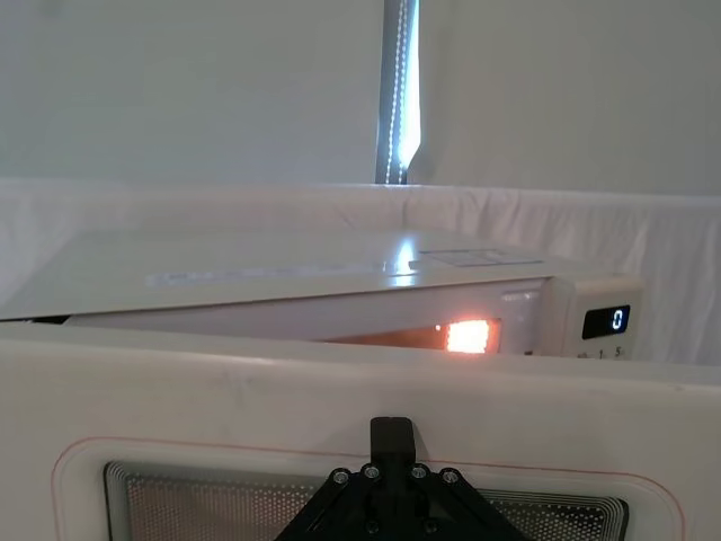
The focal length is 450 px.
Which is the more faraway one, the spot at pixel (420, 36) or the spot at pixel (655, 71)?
The spot at pixel (655, 71).
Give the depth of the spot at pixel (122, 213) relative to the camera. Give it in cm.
Approx. 48.1 centimeters.
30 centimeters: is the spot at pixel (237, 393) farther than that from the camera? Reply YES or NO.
NO.
